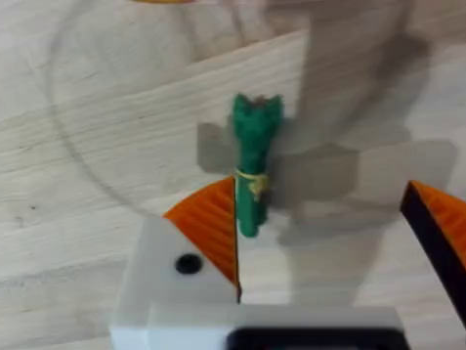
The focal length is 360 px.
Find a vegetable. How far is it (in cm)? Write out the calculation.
Location: (253, 160)
Opposite edges: (257, 98), (257, 233)
Apparent size = 233 − 98 = 135 px
Physical size ≈ 9.8 cm
Distance = focal length × physical size / apparent size = 360 × 9.8 / 135 = 26.1 cm
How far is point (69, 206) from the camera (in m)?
0.304
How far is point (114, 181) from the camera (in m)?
0.290
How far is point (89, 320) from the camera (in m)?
0.358
